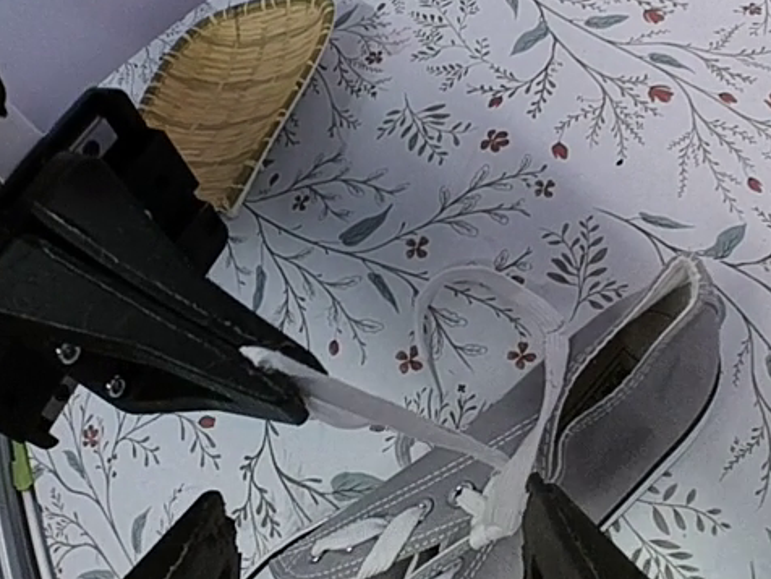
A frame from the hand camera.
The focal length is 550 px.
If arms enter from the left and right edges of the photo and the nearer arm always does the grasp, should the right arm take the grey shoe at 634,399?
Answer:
Yes
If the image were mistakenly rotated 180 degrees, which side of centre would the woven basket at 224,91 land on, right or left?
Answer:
Right
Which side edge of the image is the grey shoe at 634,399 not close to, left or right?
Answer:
Left
